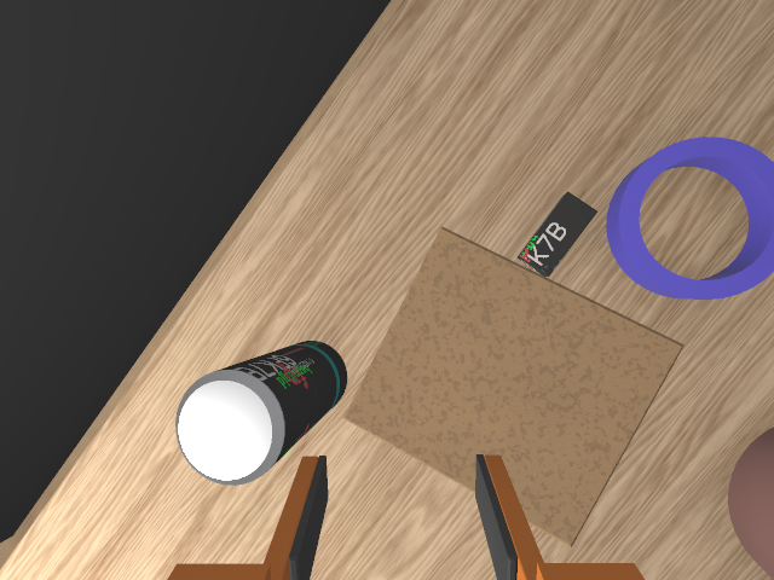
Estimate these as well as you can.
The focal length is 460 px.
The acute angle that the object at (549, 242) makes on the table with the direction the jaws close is 53°.
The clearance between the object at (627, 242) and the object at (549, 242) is 1.0 centimeters.
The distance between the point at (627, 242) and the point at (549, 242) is 4.6 centimeters.
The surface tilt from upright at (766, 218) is 0°.
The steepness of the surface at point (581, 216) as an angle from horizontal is 0°.
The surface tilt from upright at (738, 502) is 4°.
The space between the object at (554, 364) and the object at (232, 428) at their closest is 4.6 centimeters.
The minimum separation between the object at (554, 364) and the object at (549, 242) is 2.2 centimeters.
